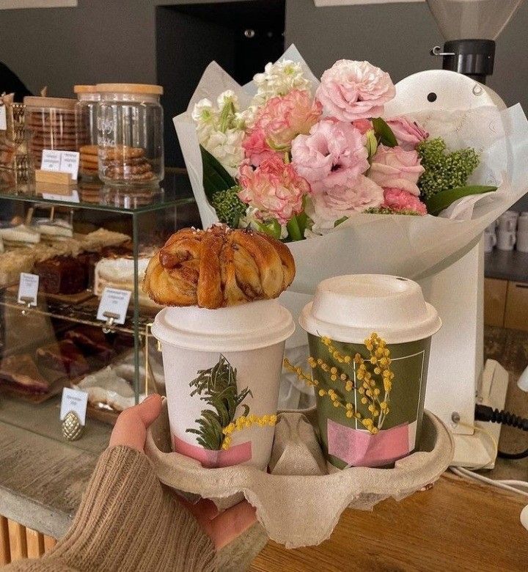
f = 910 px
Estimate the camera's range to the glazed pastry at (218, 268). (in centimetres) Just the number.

57

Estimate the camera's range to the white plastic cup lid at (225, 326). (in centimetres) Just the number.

59

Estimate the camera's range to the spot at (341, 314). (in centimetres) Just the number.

60

